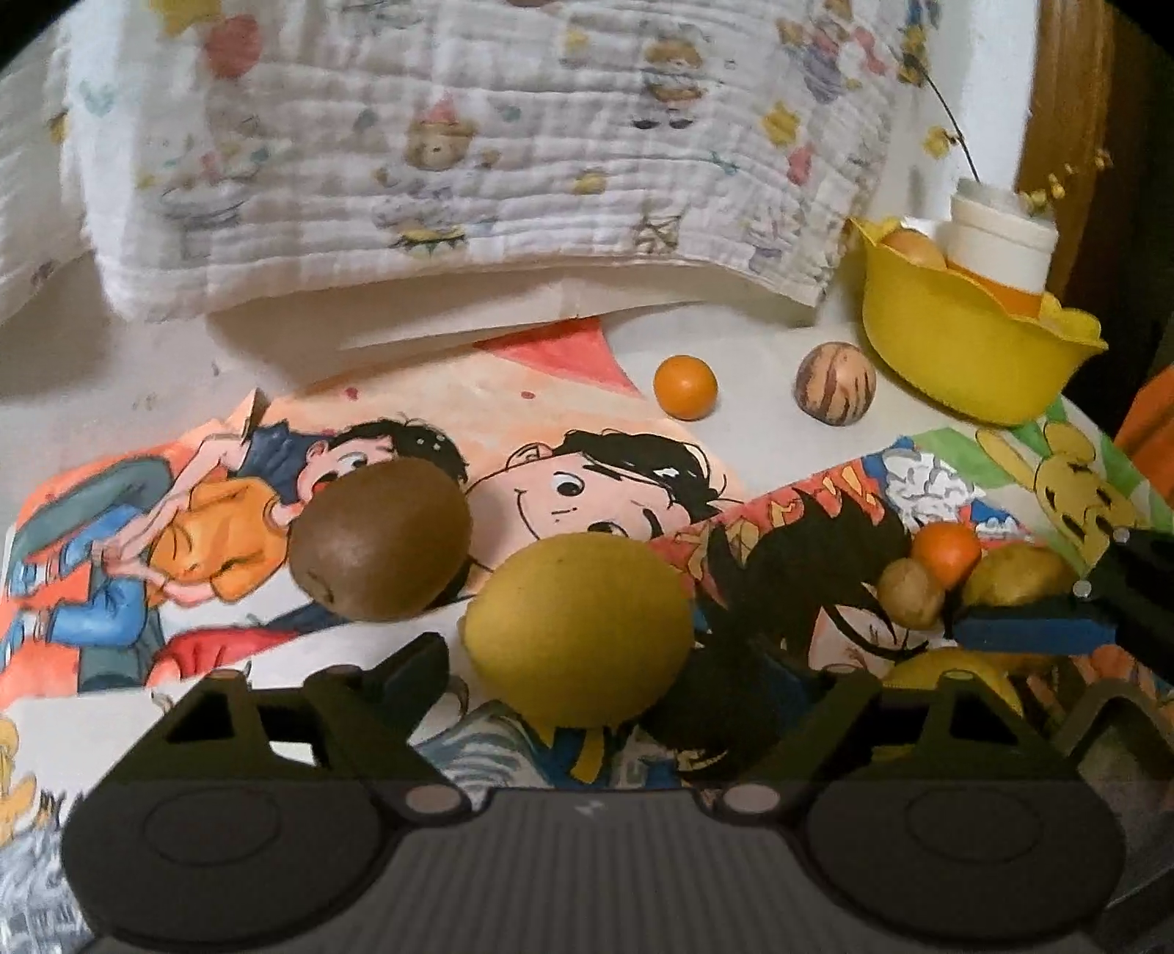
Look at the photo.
1. Considering only the image's vertical axis, to reach the yellow bowl at (996, 365), which way does the smooth yellow fruit at (577, 634) need to move?
(A) down
(B) up
(B)
2. Relative to the yellow bowl at (996, 365), how far left/right, up/down and forward/back is the striped brown ball at (837, 376), using the camera's directions?
(A) 12 cm right, 2 cm down, 1 cm forward
(B) 12 cm left, 2 cm down, 1 cm forward
(B)
3. Picture-wise, does getting the brown kiwi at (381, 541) to the yellow bowl at (996, 365) require moving it down or up?
(A) up
(B) down
(A)
4. Is the measured width of the smooth yellow fruit at (577, 634) above 4 cm?
(A) Yes
(B) No
(A)
